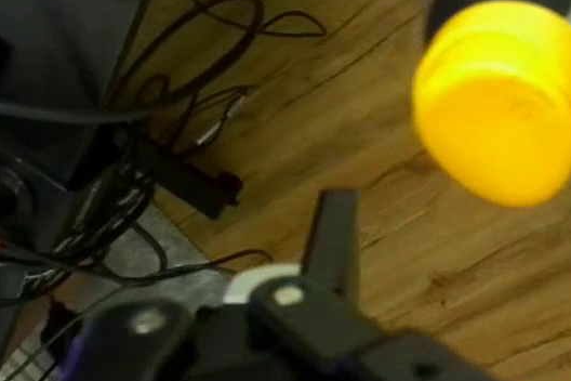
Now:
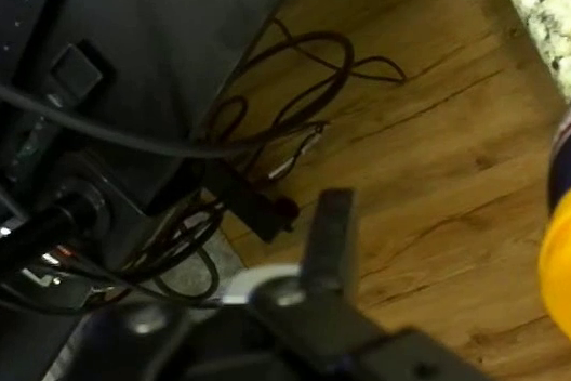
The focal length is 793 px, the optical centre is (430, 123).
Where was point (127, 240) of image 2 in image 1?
[54, 220]
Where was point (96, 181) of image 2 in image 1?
[11, 163]
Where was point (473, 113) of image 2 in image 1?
[400, 58]
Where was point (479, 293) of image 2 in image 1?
[433, 236]
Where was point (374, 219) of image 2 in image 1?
[320, 179]
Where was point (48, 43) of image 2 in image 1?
out of view
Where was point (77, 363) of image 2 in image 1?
on the gripper
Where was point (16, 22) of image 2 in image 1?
out of view
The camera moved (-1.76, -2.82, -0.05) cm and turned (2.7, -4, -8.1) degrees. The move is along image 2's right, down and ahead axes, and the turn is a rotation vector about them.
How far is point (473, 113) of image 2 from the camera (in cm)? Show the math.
Match in image 1: (400, 58)
Lens distortion: small
Without the rotation = (400, 58) rotated by (-2.7, 4, 8.1) degrees = (462, 96)
Shift in y = 96 - 113 = -17 px
Pixels from centre = 96 - 123 = -27 px
Depth = (focal length * move down - pixels from centre * move ahead) / shift = (793 * (-2.82) - (-27) * (-0.05)) / (-17) = (-2236.26 - 1.35) / (-17) = -2237.61 / (-17) = 131.6 cm
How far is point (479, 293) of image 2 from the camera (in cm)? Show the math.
Match in image 1: (433, 236)
Lens distortion: small
Without the rotation = (433, 236) rotated by (-2.7, 4, 8.1) degrees = (470, 278)
Shift in y = 278 - 293 = -15 px
Pixels from centre = 278 - 123 = 155 px
Depth = (focal length * move down - pixels from centre * move ahead) / shift = (793 * (-2.82) - 155 * (-0.05)) / (-15) = (-2236.26 - (-7.75)) / (-15) = -2228.51 / (-15) = 148.6 cm
